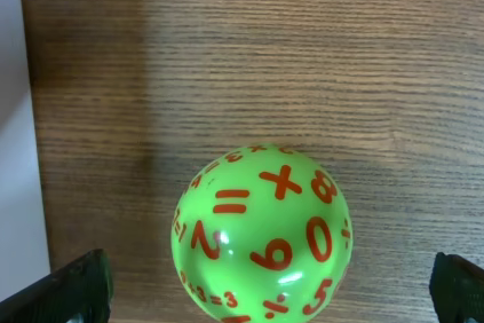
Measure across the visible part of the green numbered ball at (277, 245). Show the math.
Physical span ≈ 5.6 cm
Endpoints: (182, 196), (340, 278)
Span in the image = √((340 - 182)² + (278 - 196)²) = 178 px
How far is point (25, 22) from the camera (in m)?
0.165
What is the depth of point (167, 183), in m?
0.173
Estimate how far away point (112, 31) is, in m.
0.165
